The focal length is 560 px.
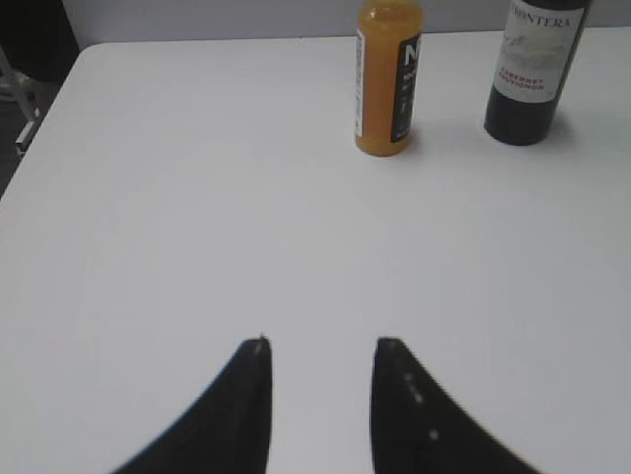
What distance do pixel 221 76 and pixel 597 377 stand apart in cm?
44.6

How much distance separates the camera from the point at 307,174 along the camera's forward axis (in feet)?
1.606

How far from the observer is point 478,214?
0.458 metres

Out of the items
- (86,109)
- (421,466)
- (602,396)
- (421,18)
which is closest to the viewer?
(421,466)

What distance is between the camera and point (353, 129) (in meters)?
0.536

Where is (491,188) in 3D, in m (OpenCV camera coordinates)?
(0.149, -0.041, 0.479)

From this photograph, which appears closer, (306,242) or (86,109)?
(306,242)

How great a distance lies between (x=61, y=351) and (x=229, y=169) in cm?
20.3

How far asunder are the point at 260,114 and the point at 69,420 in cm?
32.6

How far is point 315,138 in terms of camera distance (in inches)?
20.67

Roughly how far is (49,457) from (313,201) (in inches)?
10.14

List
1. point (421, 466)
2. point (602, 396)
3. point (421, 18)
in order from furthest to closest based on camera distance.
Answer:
point (421, 18), point (602, 396), point (421, 466)

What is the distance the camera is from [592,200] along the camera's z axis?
0.468 metres

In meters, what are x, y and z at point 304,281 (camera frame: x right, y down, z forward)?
(-0.008, 0.032, 0.409)

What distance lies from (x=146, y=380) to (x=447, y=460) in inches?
12.25

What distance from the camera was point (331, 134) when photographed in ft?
1.737

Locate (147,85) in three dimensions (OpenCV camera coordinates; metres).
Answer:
(-0.173, -0.156, 0.581)

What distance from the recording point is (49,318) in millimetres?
384

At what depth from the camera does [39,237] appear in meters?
0.435

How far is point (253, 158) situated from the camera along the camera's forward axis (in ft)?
1.655

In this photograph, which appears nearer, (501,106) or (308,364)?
(308,364)

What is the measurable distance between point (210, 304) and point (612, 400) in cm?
26.2
